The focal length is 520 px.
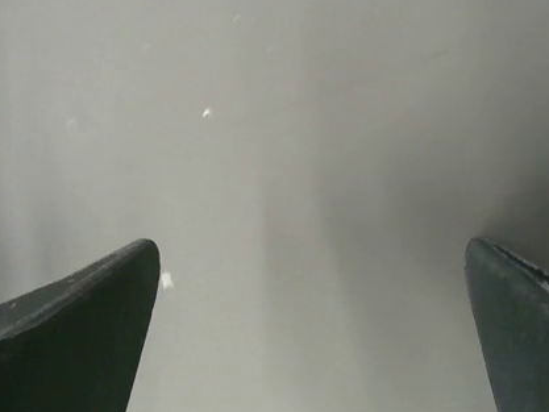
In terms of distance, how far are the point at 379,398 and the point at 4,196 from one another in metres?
0.379

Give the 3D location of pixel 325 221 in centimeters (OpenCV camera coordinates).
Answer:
(1.9, 0.6, 18.8)

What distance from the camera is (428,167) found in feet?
0.511

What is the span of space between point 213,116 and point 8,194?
0.908ft

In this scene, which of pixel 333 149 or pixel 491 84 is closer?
pixel 491 84

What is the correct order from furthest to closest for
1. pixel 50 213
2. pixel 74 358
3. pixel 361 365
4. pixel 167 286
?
1. pixel 50 213
2. pixel 167 286
3. pixel 361 365
4. pixel 74 358

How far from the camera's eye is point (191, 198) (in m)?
0.250

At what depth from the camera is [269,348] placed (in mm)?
214

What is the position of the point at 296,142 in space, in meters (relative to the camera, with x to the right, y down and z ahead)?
(0.009, -0.024, 0.197)

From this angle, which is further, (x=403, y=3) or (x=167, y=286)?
(x=167, y=286)

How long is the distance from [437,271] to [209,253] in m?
0.117

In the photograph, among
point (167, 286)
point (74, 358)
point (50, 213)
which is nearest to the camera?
point (74, 358)

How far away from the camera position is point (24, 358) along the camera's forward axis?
0.086 m

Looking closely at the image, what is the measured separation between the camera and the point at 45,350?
0.092 m

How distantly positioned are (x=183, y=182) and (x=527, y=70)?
168mm

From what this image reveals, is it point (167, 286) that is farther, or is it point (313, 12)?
point (167, 286)

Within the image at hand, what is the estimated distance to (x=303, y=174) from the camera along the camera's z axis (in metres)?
0.196

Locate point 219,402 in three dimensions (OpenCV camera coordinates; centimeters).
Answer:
(-2.4, 8.9, 24.1)

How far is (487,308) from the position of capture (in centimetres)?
12.9

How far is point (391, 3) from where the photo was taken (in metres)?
0.162

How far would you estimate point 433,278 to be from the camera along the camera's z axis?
0.156 m

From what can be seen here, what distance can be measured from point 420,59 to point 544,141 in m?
0.047

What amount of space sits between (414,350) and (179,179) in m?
0.143
